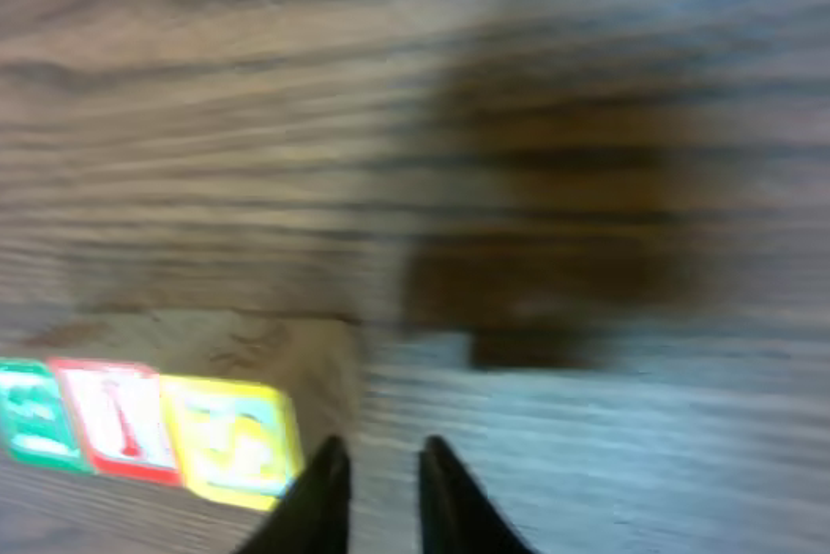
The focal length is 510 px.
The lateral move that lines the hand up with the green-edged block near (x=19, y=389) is 8.3 centimeters left.
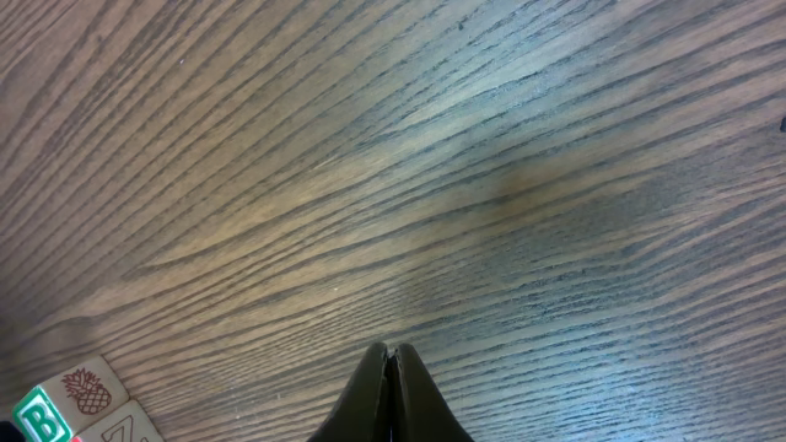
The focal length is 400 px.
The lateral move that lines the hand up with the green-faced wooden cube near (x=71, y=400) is 15.2 centimeters left.
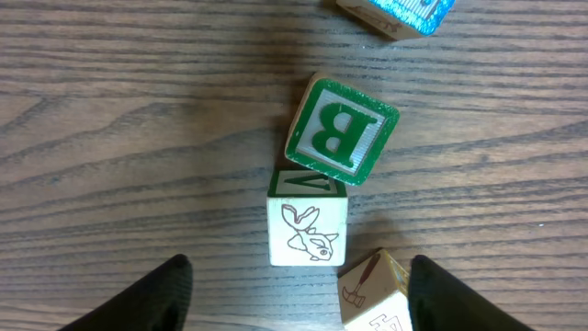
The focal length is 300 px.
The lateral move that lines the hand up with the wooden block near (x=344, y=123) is 1.7 centimeters right.
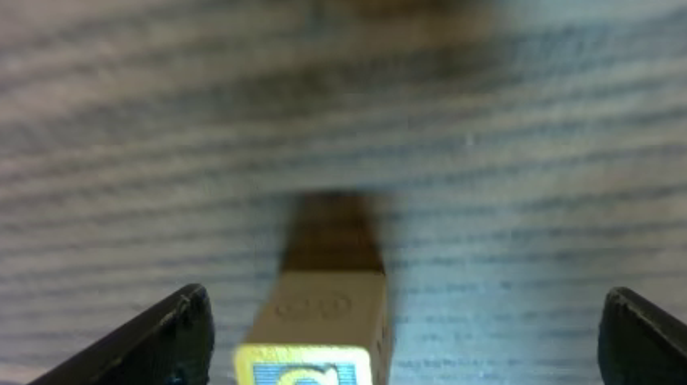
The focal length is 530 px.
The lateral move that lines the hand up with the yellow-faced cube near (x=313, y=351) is 1.8 centimeters left.
